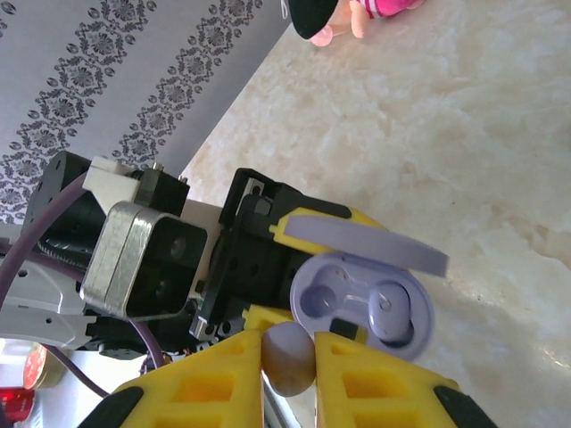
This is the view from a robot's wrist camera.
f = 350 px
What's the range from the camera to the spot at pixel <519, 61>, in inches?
about 12.8 inches

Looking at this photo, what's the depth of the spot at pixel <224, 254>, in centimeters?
about 18.2 centimeters

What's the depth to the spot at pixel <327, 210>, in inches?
about 6.4 inches

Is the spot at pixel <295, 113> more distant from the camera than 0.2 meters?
yep

